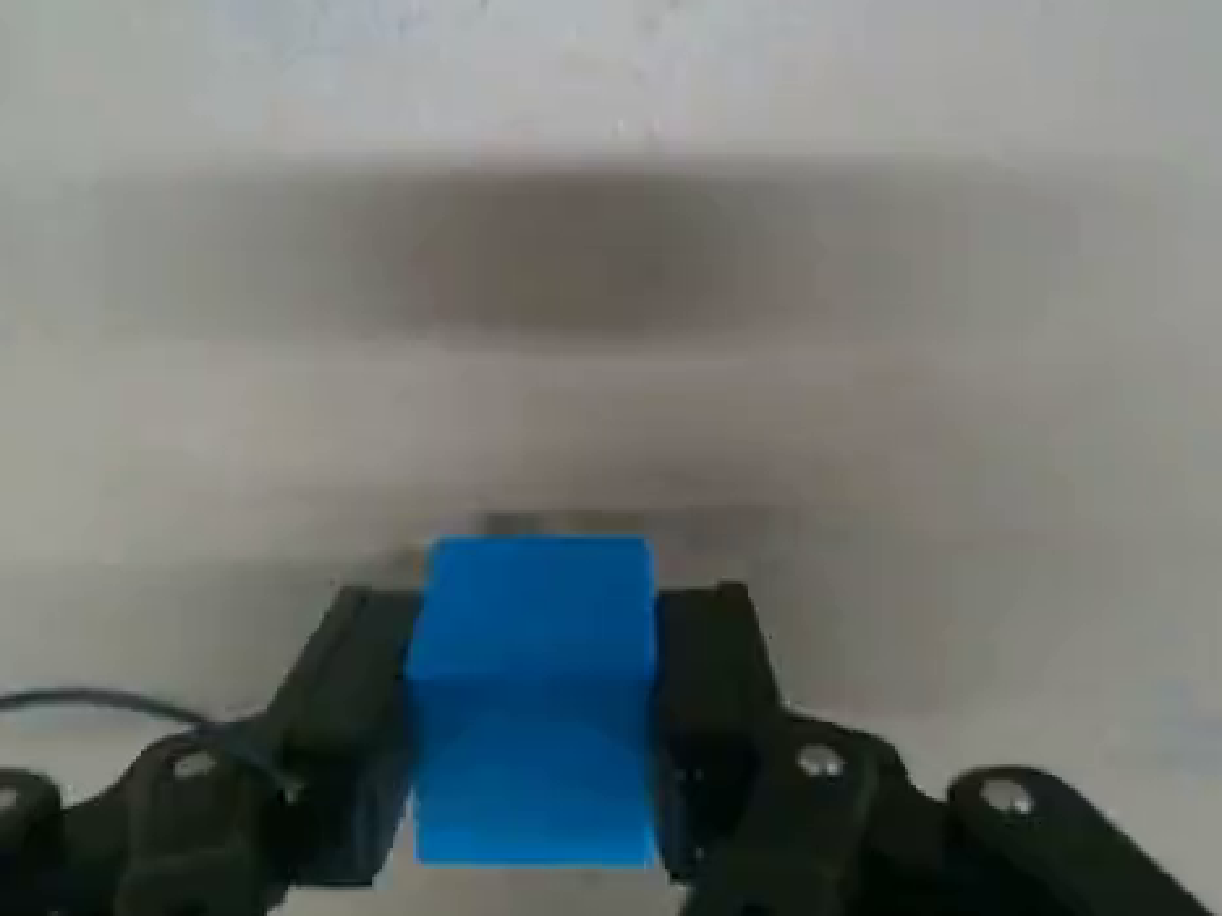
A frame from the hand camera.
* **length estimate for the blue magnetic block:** 4.3 cm
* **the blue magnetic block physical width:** 2.9 cm
